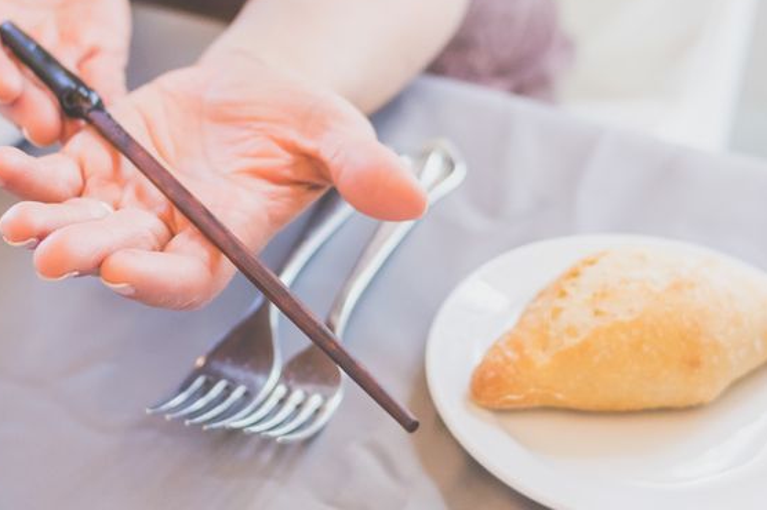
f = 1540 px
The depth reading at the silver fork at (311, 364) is 725 mm.
